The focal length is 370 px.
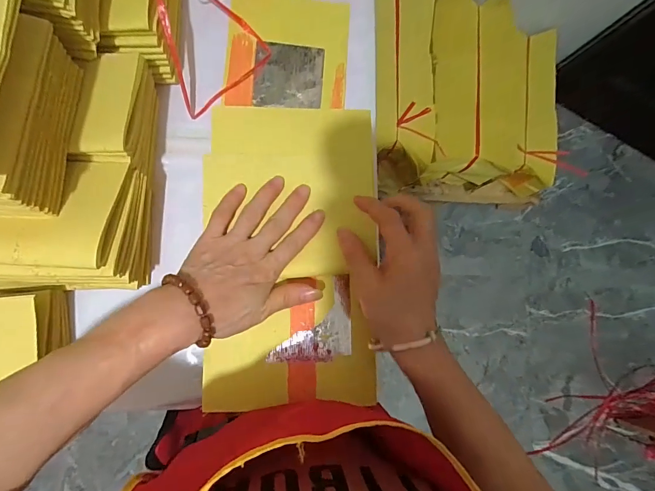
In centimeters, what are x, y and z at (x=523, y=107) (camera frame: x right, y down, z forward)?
(62.4, -44.5, 125.0)

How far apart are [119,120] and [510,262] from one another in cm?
153.0

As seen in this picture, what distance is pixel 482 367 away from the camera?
148.1 cm

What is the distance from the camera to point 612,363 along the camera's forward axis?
157.8 centimetres

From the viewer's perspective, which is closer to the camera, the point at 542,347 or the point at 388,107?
the point at 388,107

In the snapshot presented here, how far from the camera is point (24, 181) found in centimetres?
27.3

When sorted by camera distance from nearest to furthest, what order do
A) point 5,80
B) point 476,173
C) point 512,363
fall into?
point 5,80, point 476,173, point 512,363

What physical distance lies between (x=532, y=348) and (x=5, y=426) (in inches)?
66.47

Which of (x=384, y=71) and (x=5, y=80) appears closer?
(x=5, y=80)

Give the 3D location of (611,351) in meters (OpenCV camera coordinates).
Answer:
(1.122, 0.423, 1.579)

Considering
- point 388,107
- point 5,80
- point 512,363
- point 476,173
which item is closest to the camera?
point 5,80

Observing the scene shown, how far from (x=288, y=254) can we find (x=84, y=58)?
28.9 centimetres

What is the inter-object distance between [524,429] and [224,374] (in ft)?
5.131

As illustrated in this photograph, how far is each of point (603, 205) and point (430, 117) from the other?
3.625ft

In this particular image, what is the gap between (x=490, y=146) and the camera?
4.270 ft

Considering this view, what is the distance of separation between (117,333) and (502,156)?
1.308 metres

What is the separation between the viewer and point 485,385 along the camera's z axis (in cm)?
136.9

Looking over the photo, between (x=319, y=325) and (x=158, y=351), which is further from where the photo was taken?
(x=319, y=325)

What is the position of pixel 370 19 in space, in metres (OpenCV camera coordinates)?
(0.112, -0.616, 1.018)

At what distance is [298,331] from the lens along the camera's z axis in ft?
1.087

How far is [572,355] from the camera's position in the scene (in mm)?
1573

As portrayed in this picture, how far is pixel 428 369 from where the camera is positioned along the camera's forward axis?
0.295 meters

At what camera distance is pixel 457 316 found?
144.7 cm
